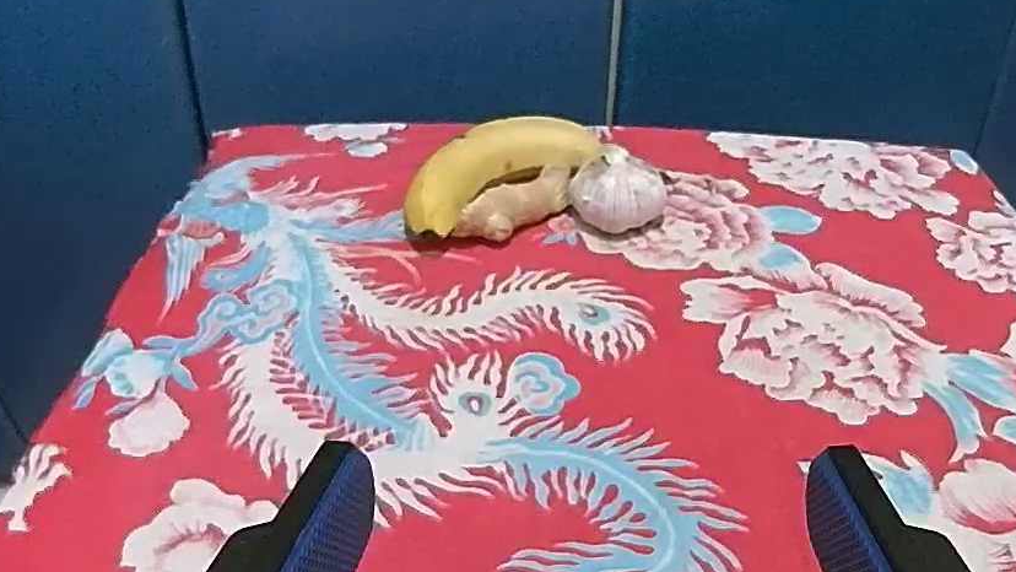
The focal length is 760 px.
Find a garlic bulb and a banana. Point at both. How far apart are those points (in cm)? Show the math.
Garlic bulb: pixel (616, 194), depth ≈ 41.8 cm
Banana: pixel (501, 150), depth ≈ 45.5 cm
Offset in the image plane ≈ 7.5 cm
Depth offset = 45.5 - 41.8 = 3.7 cm
Distance = √(offset in the image plane² + depth offset²) = √(7.5² + 3.7²) = 8.4 cm
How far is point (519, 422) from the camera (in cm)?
31.6
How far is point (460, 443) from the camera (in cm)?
30.4
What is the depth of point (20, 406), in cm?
72.2
